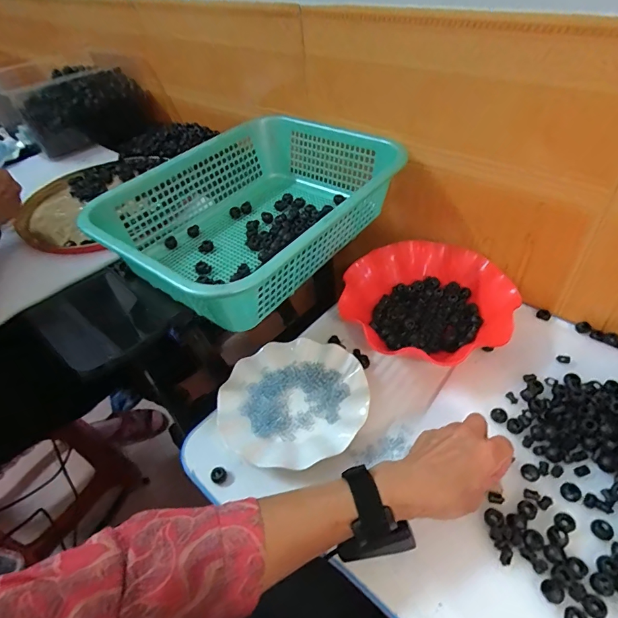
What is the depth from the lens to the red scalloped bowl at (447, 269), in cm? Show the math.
Edges: (337, 302), (522, 302)
True size parallel to the image plane ≈ 26.0 cm
Size in pixels = 522 - 337 = 185 px
Focal length ≈ 410 px
Depth = focal length * true size / size in pixels = 410 * 26.0 / 185 = 57.6 cm
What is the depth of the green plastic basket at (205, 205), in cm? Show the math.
Edges: (196, 312), (390, 140)
True size parallel to the image plane ≈ 36.4 cm
Size in pixels = sqrt((390 - 196)^2 + (312 - 140)^2) = 259 px
Depth = focal length * true size / size in pixels = 410 * 36.4 / 259 = 57.6 cm
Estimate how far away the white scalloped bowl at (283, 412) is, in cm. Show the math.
Edges: (217, 404), (369, 404)
True size parallel to the image plane ≈ 19.0 cm
Size in pixels = 369 - 217 = 152 px
Depth = focal length * true size / size in pixels = 410 * 19.0 / 152 = 51.2 cm
